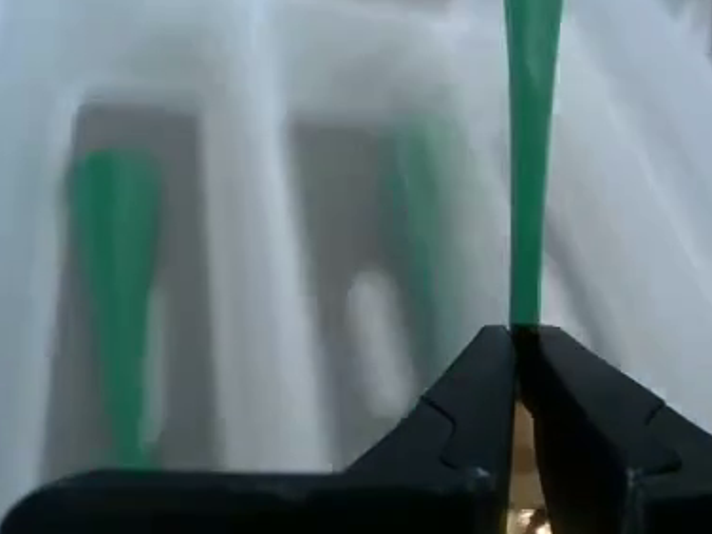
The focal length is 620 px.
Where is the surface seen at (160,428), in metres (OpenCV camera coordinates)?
(-0.041, 0.035, 0.140)

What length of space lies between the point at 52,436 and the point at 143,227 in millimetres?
55

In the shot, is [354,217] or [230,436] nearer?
[230,436]

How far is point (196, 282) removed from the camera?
0.163 metres

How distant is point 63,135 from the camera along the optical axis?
17.7 cm

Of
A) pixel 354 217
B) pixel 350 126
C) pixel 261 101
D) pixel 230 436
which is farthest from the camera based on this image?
pixel 350 126

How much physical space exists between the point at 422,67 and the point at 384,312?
0.278ft

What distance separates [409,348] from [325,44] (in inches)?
3.94

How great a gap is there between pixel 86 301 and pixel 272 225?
47 mm

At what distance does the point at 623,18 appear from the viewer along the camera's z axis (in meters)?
0.260

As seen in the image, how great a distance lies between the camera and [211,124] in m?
0.192

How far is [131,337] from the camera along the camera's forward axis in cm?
14.8

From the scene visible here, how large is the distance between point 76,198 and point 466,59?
120 millimetres

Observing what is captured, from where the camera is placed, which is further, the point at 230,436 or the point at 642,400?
the point at 230,436

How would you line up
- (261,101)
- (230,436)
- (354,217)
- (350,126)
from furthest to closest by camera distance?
(350,126) > (354,217) > (261,101) > (230,436)

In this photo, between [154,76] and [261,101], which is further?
[154,76]

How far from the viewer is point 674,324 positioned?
0.175 meters

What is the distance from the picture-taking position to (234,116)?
0.182 m

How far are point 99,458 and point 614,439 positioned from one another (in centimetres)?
10.8

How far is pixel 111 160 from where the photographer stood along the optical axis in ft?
0.559

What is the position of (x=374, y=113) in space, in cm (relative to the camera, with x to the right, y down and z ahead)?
(0.7, -5.2, 20.9)

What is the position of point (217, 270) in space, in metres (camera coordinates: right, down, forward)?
(-0.035, 0.001, 0.166)

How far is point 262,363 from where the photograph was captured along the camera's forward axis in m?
0.152
